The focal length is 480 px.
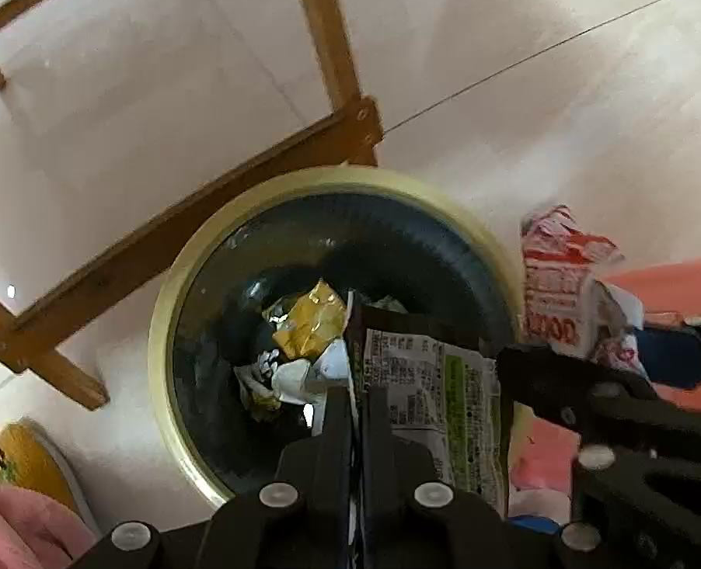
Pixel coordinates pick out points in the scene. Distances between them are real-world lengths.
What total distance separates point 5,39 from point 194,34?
0.39 meters

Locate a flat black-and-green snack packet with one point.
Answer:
(434, 406)

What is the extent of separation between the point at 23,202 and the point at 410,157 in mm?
548

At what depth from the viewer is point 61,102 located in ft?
1.93

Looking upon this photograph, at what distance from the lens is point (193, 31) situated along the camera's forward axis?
0.63 meters

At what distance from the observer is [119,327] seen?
526 millimetres

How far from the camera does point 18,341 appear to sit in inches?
13.90

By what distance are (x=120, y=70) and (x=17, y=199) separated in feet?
0.80

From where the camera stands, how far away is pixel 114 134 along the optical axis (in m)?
0.59

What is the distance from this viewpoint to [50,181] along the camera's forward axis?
0.57 meters

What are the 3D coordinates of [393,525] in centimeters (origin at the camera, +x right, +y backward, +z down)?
(0.6, -6.6, 3.7)

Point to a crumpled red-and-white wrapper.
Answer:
(563, 289)

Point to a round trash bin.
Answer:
(186, 281)

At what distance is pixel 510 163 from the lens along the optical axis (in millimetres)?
623

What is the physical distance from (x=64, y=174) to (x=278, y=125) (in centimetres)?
31.3

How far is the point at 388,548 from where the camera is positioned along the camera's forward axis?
6.1 centimetres

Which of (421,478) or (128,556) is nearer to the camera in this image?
(128,556)

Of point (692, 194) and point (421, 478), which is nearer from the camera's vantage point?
point (421, 478)

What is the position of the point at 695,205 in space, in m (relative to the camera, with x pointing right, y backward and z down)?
(0.586, -0.650, -0.133)

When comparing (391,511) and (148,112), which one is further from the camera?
(148,112)
